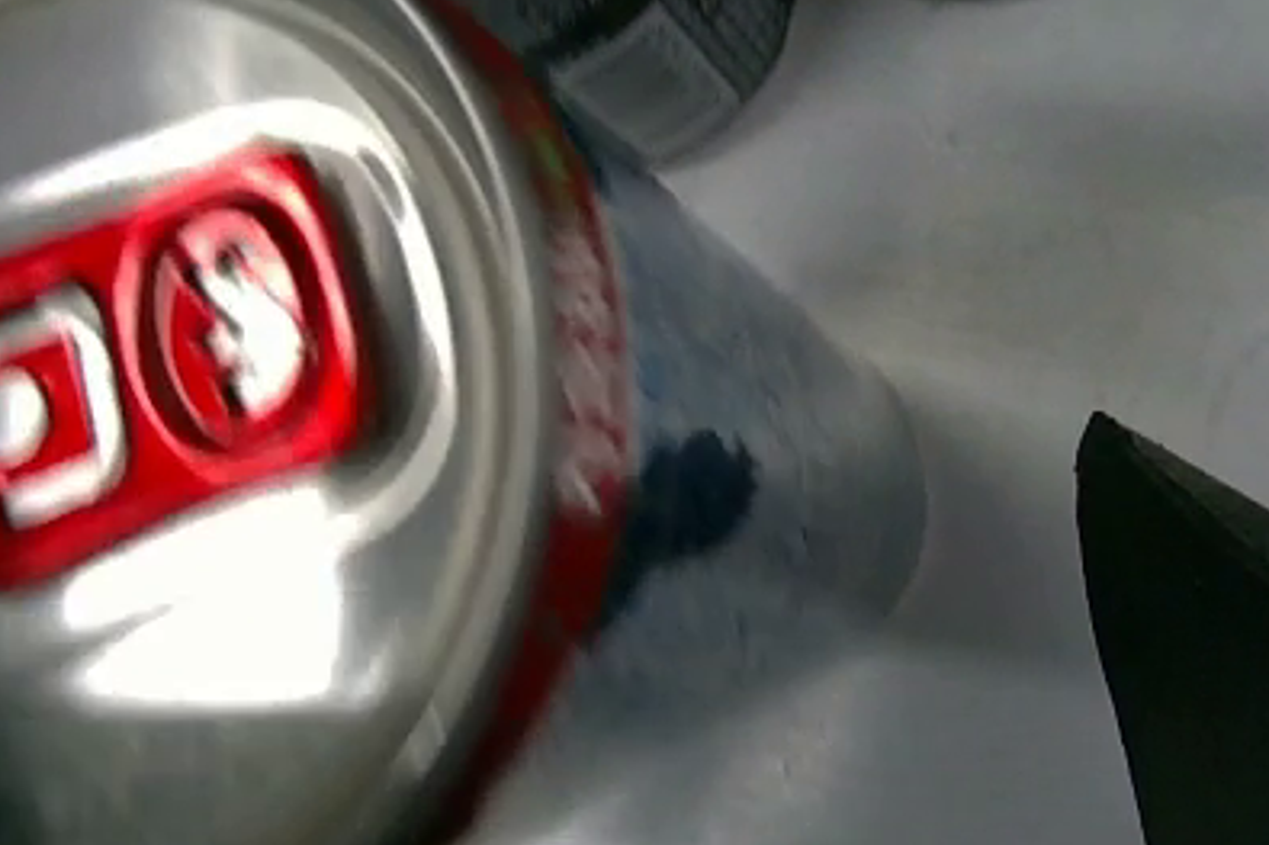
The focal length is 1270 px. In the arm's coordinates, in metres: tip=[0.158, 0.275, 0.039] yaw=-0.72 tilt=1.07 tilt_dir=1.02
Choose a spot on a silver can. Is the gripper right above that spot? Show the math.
Silver can: pixel (220, 412)
Spot straight below the gripper: (710, 458)
Offset right in the picture ≈ 0.009 m (as if seen from straight overhead; perspective puts the point's pixel left of the landing spot)
Offset up in the picture ≈ -0.003 m
Picture right, in the arm's axes = (cos(yaw), sin(yaw)) = (cos(-0.72), sin(-0.72)) = (0.752, -0.659)
Picture up, in the arm's axes = (-sin(yaw), cos(yaw)) = (0.659, 0.752)
Move = offset right * picture right + offset up * picture up = 0.009 * (0.752, -0.659) + (-0.003) * (0.659, 0.752) = (0.005, -0.008) m
New position = tip + move = (0.158, 0.275) + (0.005, -0.008) = (0.163, 0.267) m
Distance to move = sqrt(0.005^2 + (-0.008)^2) = 0.009 m
Lined up (within 0.02 m)? 0.009 < 0.02, so yes
